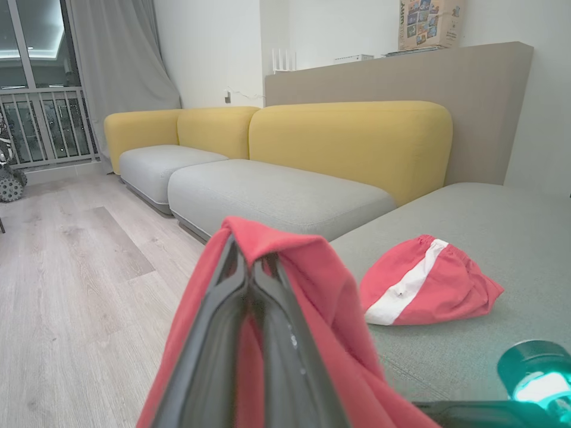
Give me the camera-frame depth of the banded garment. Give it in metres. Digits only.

0.49

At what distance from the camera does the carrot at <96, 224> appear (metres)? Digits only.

Not found.

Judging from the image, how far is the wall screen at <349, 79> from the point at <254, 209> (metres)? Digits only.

Not found.

